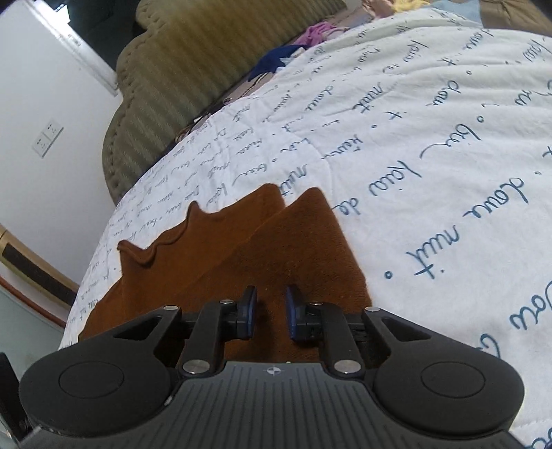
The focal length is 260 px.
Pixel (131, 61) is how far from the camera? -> Roughly 877 mm.
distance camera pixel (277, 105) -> Roughly 376 mm.
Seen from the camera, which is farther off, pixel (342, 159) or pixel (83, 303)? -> Pixel (83, 303).
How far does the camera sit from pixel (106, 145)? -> Roughly 969 mm.
